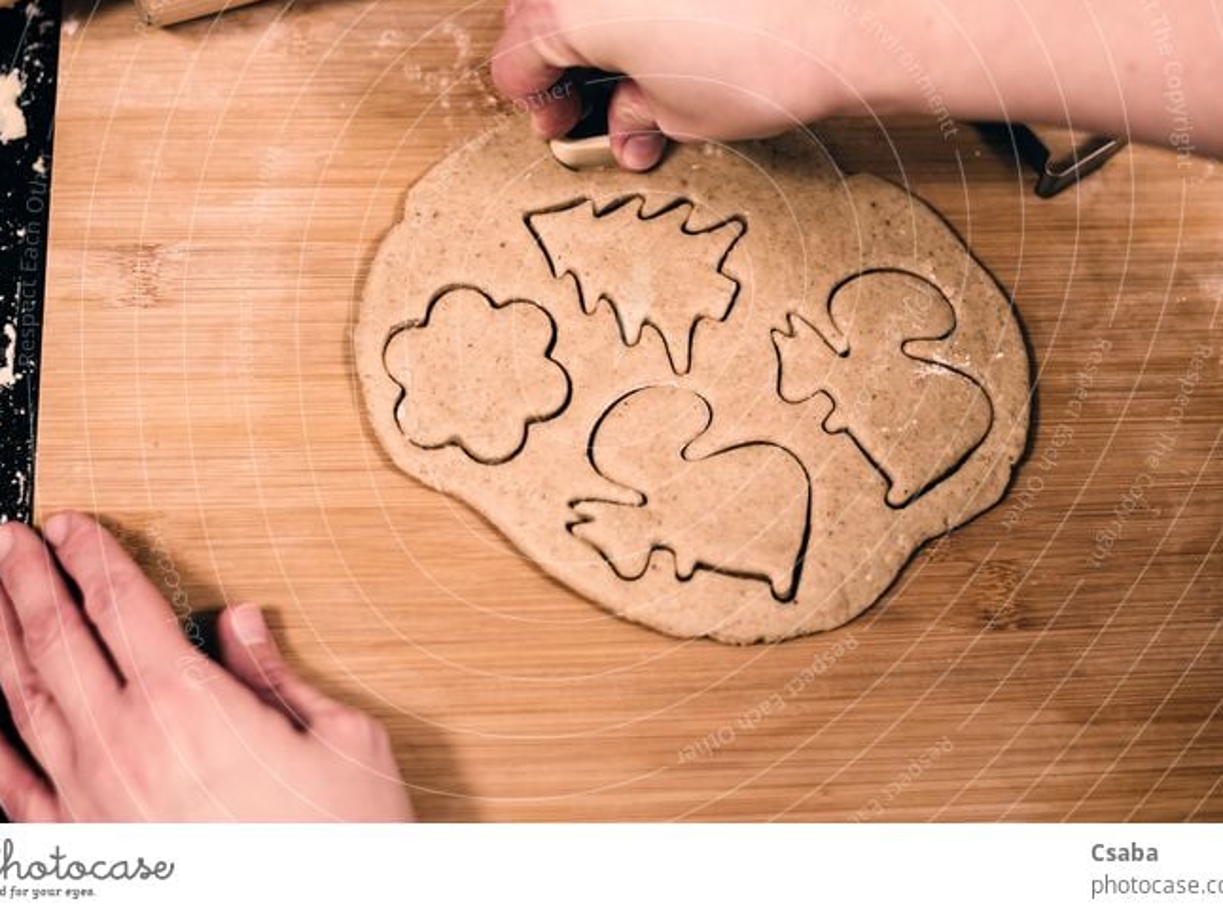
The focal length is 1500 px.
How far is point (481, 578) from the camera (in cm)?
53.0
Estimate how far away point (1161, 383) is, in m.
0.565
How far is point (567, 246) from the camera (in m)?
0.544
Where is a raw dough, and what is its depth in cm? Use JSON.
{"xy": [695, 375], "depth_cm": 54.0}
